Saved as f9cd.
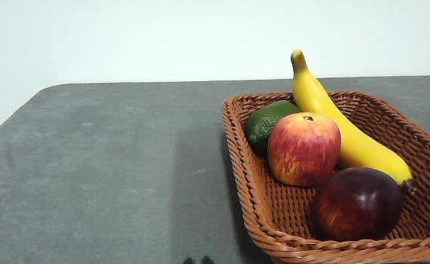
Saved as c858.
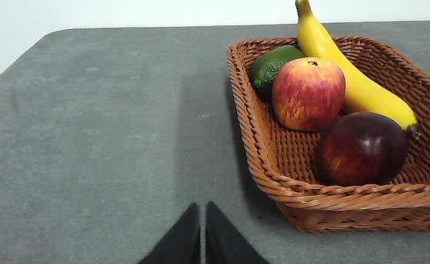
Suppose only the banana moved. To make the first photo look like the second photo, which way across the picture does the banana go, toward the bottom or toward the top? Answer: toward the top
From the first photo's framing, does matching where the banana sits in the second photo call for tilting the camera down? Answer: yes
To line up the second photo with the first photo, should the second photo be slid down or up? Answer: down
